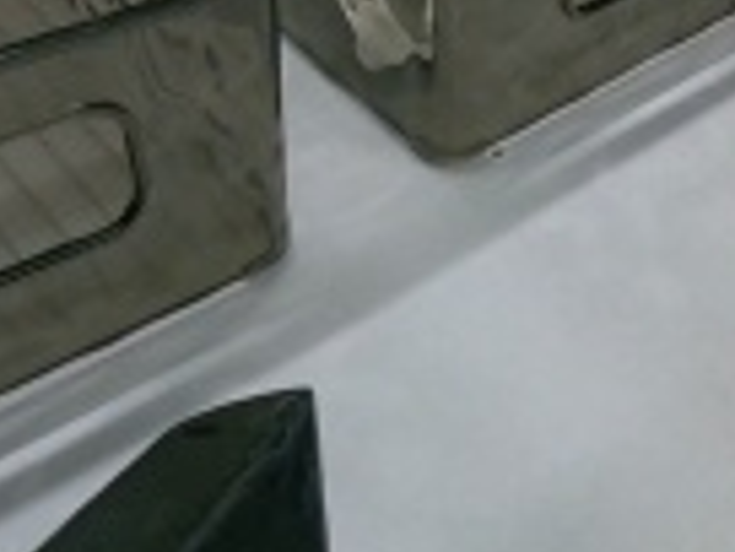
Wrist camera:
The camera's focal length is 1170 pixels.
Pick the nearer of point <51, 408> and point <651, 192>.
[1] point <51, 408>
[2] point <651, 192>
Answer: 1
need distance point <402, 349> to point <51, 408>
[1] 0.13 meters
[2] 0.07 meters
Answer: 2
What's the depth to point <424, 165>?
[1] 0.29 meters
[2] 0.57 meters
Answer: 1
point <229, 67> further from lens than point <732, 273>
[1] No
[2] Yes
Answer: 1
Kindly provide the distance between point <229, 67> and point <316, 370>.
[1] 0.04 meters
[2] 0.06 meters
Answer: 2
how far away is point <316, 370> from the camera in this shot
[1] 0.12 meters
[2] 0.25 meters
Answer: 2
